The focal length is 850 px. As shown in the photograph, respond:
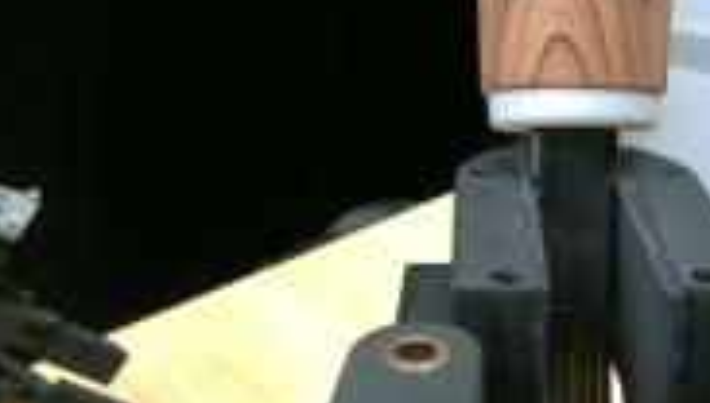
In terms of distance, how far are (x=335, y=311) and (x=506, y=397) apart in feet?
1.83

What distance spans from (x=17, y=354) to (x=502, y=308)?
473mm

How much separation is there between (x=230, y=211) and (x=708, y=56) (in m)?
1.01

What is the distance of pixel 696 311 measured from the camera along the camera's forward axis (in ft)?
0.24

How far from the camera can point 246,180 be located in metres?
1.74

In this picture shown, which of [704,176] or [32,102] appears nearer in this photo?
[32,102]

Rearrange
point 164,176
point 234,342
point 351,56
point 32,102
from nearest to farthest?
point 234,342 < point 32,102 < point 164,176 < point 351,56

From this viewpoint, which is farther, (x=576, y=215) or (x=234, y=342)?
(x=234, y=342)

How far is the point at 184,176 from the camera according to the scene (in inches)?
65.45

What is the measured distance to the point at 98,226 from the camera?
5.252 feet

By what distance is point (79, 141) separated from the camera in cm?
152.8

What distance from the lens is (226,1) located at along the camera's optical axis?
1594mm

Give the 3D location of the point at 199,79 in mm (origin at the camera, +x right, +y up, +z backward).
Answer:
(-276, 227, -1613)

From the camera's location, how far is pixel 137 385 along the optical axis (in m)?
0.58

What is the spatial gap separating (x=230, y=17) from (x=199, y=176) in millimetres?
308

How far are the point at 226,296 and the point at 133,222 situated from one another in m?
1.00

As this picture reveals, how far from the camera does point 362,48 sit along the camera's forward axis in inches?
70.28

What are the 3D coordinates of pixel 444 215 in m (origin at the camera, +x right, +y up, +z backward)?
(0.083, -0.012, -0.761)

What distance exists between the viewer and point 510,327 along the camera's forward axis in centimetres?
7.8

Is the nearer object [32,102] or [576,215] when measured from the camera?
[576,215]

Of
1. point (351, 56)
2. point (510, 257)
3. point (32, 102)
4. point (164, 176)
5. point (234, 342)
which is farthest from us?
point (351, 56)

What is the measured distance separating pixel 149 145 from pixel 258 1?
0.33 m

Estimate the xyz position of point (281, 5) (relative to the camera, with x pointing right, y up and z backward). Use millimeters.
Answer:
(-134, 378, -1654)
